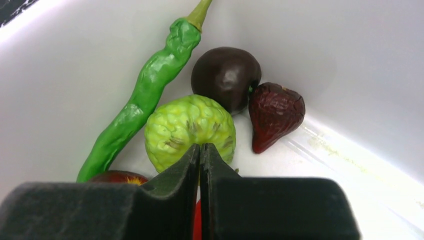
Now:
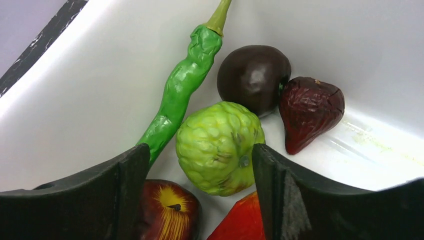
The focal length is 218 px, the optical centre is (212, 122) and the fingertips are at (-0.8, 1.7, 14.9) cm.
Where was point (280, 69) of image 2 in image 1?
[251, 72]
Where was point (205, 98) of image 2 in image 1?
[177, 91]
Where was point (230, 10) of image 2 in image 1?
[211, 8]
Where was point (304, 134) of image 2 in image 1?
[271, 134]
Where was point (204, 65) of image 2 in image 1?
[182, 58]
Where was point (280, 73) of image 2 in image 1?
[251, 76]
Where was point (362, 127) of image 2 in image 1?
[316, 132]
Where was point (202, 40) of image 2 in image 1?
[182, 33]
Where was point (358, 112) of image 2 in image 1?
[314, 119]
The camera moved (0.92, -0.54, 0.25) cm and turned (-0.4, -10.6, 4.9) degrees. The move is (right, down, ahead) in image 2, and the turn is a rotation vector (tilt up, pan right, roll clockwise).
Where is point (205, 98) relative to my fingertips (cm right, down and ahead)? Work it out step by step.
Same point in image 1: (177, 91)
Lens distortion: small
Corrected for the turn = (177, 91) rotated by (0.4, 10.6, -4.9) degrees = (215, 91)
Shift in x = 215 - 205 = 10 px
Pixels from centre = 215 - 212 = 3 px
Depth = (focal length × move right - pixels from centre × move ahead) / shift = (218 × 0.92 - 3 × 0.25) / 10 = (200.56 - 0.75) / 10 = 199.81 / 10 = 20.0 cm
Right of the camera = (x - centre x) × depth / focal length = (205 - 212) × 20.0 / 218 = -0.6 cm
Down from the camera = (y - centre y) × depth / focal length = (98 - 122) × 20.0 / 218 = -2.2 cm
Offset = (right, down, depth) - fingertips = (-0.6, -2.2, 20.0) - (-0.8, 1.7, 14.9) = (0.2, -3.9, 5.1) cm
Would closing now pinch that exact spot? no
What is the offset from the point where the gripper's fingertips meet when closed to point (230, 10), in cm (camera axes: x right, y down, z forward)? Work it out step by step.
Same point in image 1: (211, 8)
Lens distortion: small
Corrected for the turn = (211, 8) rotated by (0.4, 10.6, -4.9) degrees = (242, 3)
Shift in x = 242 - 230 = 12 px
Pixels from centre = 242 - 212 = 30 px
Depth = (focal length × move right - pixels from centre × move ahead) / shift = (218 × 0.92 - 30 × 0.25) / 12 = (200.56 - 7.5) / 12 = 193.06 / 12 = 16.1 cm
Right of the camera = (x - centre x) × depth / focal length = (230 - 212) × 16.1 / 218 = 1.3 cm
Down from the camera = (y - centre y) × depth / focal length = (10 - 122) × 16.1 / 218 = -8.3 cm
Offset = (right, down, depth) - fingertips = (1.3, -8.3, 16.1) - (-0.8, 1.7, 14.9) = (2.1, -10.0, 1.2) cm
Would closing now pinch that exact spot? no
